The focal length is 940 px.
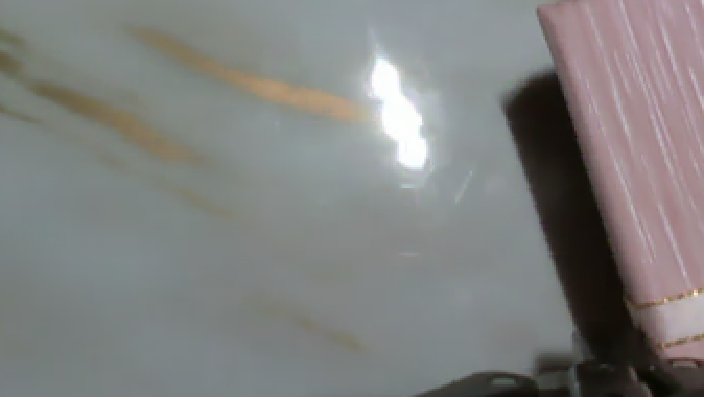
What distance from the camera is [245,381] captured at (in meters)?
0.263

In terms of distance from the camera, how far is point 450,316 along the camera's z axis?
263 millimetres

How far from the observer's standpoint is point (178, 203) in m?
0.267

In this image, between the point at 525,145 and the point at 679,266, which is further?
the point at 525,145

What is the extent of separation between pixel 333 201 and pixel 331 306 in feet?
0.094

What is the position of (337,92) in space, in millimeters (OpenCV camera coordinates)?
(-4, -30, 268)

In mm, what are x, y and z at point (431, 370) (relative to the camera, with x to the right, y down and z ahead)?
(22, 47, 263)

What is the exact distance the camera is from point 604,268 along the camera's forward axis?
10.38 inches

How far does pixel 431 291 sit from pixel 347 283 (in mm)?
23

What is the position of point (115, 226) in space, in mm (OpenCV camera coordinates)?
(-64, 7, 267)

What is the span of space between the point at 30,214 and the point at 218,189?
1.96 inches

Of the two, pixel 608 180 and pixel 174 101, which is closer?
pixel 608 180

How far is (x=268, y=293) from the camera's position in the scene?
26.5 cm

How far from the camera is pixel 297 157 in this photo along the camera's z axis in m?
0.267

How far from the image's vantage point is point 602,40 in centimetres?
19.8

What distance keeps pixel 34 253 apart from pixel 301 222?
0.071 m

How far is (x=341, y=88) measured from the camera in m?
0.268

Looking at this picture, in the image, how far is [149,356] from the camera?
264 mm

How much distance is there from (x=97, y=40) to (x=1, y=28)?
0.026m

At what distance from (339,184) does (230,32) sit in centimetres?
5.3

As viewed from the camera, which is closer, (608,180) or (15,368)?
(608,180)
